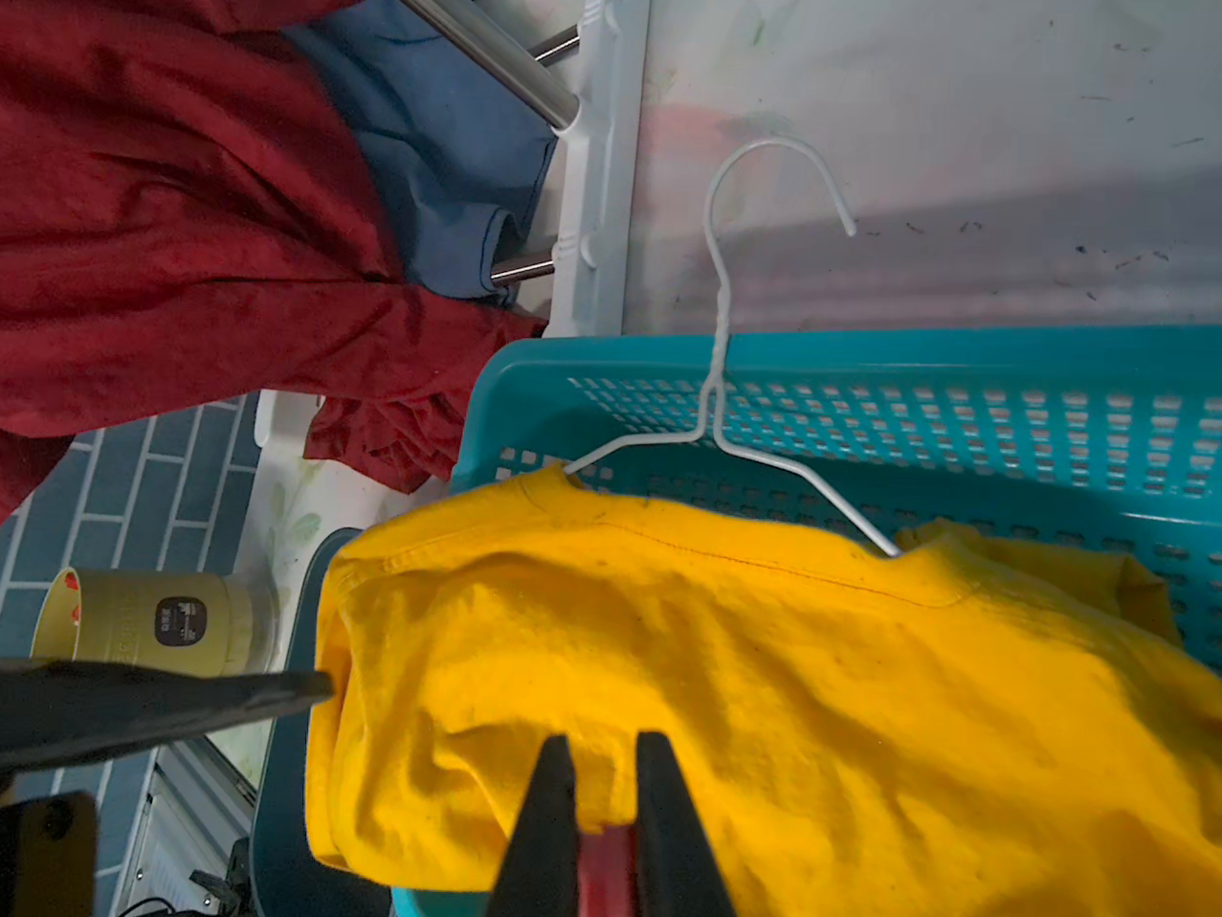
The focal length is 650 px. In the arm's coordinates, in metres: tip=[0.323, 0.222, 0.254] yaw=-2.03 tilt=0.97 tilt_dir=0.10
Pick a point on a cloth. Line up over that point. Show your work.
Cloth: at (968, 760)
Going straight down, the gripper lands at: (875, 686)
Offset right in the picture ≈ 0.022 m
Offset up in the picture ≈ -0.017 m
Picture right, in the arm's axes = (cos(yaw), sin(yaw)) = (cos(-2.03), sin(-2.03)) = (-0.443, -0.896)
Picture up, in the arm's axes = (-sin(yaw), cos(yaw)) = (0.896, -0.443)
Move = offset right × picture right + offset up × picture up = 0.022 × (-0.443, -0.896) + (-0.017) × (0.896, -0.443) = (-0.025, -0.012) m
Goal = tip + move = (0.323, 0.222) + (-0.025, -0.012) = (0.298, 0.210) m
Distance to move = √((-0.025)² + (-0.012)²) = 0.028 m
Lined up before moving (within 0.02 m)? 0.028 ≥ 0.02, so no
